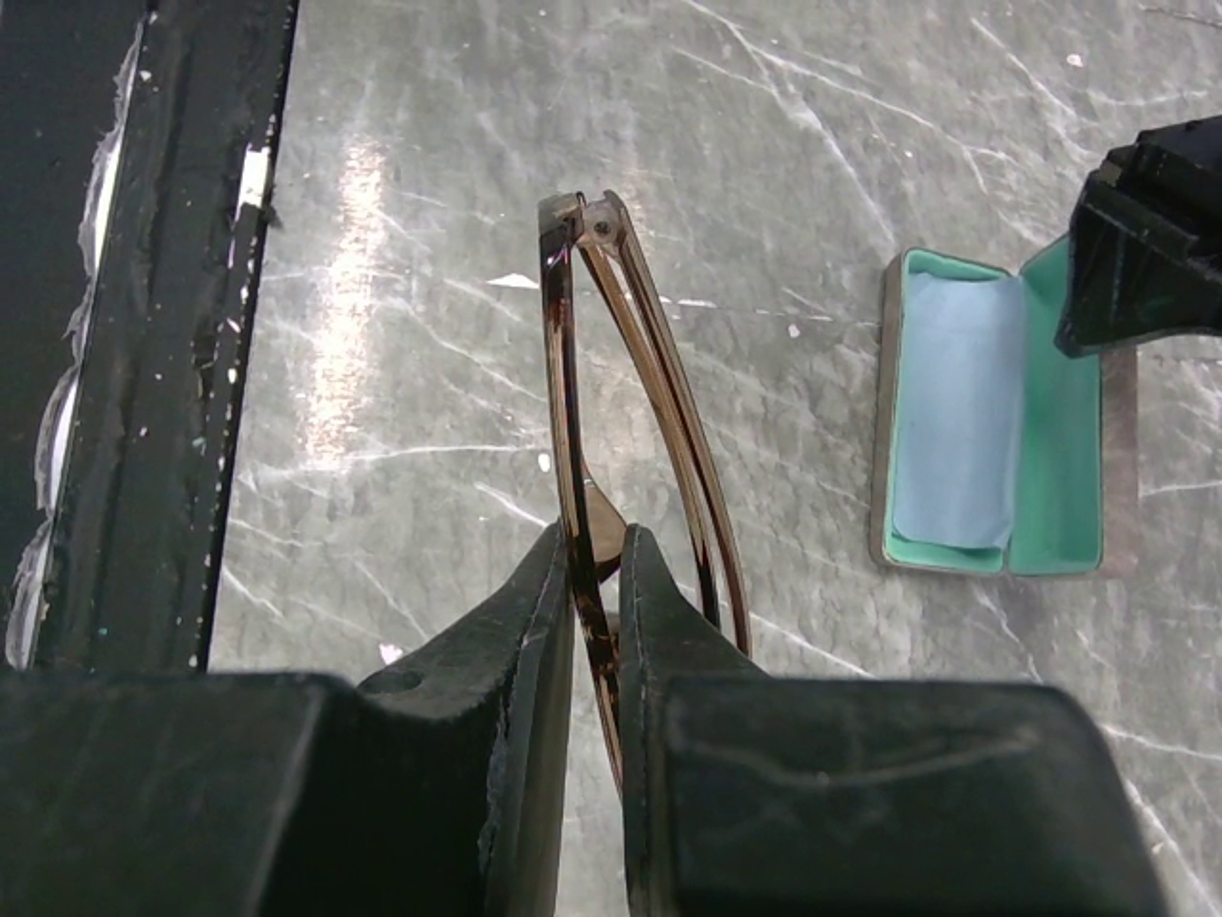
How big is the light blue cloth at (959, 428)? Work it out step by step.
True size ≈ 13.8 cm
Edge pixels: (954, 545), (966, 281)
Apparent size = sqrt((966 - 954)^2 + (545 - 281)^2) = 264 px
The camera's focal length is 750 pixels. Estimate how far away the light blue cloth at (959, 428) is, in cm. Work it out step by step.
Depth = focal length * true size / apparent size = 750 * 13.8 / 264 = 39.2 cm
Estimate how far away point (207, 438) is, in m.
0.32
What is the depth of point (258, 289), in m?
0.34
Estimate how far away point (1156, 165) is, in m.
0.25
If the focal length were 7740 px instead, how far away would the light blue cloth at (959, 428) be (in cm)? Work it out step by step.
Depth = focal length * true size / apparent size = 7740 * 13.8 / 264 = 404.6 cm
